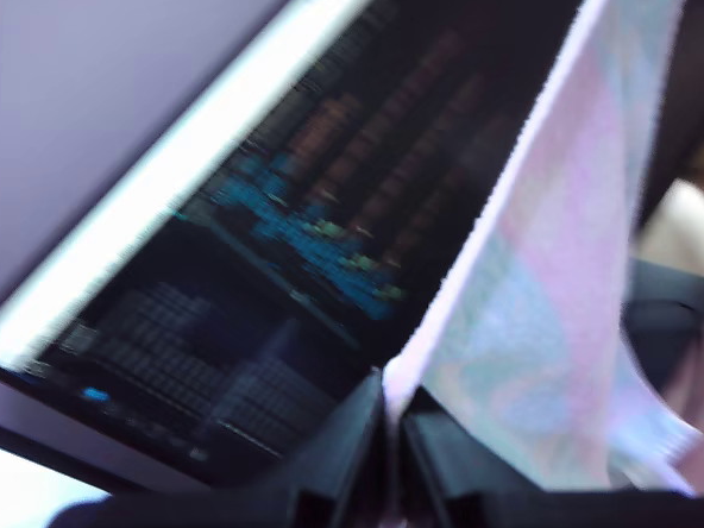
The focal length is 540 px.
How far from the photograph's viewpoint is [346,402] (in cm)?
11.2

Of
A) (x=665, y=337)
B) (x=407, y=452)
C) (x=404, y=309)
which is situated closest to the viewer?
(x=407, y=452)

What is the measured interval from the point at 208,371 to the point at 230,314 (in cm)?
3.6

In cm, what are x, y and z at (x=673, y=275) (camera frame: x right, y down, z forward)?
(30.8, 1.1, 50.7)

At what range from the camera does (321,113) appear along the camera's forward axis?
0.30 metres

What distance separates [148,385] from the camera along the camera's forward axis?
30.1cm

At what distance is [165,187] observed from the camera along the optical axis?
0.28 meters

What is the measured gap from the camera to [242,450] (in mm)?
338

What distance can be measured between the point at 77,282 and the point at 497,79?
0.887 feet

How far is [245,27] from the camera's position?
0.28 meters

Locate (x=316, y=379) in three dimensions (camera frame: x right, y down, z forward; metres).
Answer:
(-0.022, 0.075, 0.346)

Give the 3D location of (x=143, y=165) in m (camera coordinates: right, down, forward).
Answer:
(-0.102, -0.048, 0.269)

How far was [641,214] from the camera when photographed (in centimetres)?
43.8

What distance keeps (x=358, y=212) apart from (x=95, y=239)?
0.14 meters

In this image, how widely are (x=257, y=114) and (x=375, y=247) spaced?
0.11 m

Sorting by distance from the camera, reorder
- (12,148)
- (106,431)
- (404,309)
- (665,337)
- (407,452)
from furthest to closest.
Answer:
(665,337) > (404,309) > (106,431) > (12,148) > (407,452)

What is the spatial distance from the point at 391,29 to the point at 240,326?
191mm

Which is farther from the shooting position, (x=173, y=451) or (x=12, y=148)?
(x=173, y=451)

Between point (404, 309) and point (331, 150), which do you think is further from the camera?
point (404, 309)

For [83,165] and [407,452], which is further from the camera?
[83,165]

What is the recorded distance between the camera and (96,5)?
9.87 inches

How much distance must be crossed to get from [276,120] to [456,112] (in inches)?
4.59

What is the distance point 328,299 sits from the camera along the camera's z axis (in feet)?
1.10
